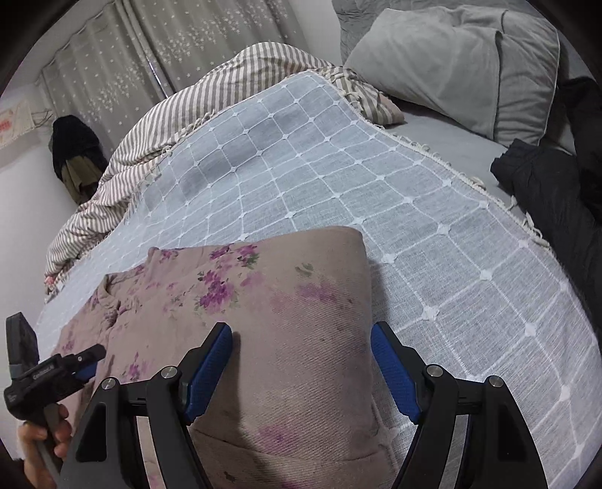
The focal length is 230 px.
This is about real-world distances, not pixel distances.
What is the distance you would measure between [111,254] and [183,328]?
0.614 m

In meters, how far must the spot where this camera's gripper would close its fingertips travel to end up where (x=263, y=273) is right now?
0.045

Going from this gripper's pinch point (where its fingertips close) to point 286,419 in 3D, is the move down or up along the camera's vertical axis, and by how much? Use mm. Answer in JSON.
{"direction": "down", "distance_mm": 28}

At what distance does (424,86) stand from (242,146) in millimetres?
461

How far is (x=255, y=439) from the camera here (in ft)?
0.253

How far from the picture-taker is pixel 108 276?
1.169 feet

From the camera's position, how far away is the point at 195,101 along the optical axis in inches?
20.17

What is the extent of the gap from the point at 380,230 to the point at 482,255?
11.5cm

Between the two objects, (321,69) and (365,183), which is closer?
(365,183)

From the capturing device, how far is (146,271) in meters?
0.318

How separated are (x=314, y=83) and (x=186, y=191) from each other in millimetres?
418

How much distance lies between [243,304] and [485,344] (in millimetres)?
178

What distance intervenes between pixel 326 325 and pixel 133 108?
2.323 meters

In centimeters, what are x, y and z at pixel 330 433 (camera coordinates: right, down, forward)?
(1.2, 7.1, 7.9)

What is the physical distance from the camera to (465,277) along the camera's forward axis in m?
0.172

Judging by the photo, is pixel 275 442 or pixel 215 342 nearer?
pixel 275 442

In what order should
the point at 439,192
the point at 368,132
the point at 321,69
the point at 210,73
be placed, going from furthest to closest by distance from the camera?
1. the point at 210,73
2. the point at 321,69
3. the point at 368,132
4. the point at 439,192

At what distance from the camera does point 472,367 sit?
12.3 cm

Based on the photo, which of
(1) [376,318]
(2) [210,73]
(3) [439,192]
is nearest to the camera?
(1) [376,318]

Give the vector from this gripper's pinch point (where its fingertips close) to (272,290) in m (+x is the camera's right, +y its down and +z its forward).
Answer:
(-0.019, -0.021, 0.007)

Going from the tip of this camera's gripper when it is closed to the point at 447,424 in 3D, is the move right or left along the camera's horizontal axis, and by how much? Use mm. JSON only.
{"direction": "right", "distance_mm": 42}

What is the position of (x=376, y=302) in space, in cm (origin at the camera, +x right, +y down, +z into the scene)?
(6.3, 3.3, 19.0)

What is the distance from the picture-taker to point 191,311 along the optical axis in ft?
0.526

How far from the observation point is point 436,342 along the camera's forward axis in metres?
0.148

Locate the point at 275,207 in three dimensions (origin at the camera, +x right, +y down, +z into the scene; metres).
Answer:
(-0.041, -0.086, 0.348)

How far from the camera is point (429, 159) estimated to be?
0.297 meters
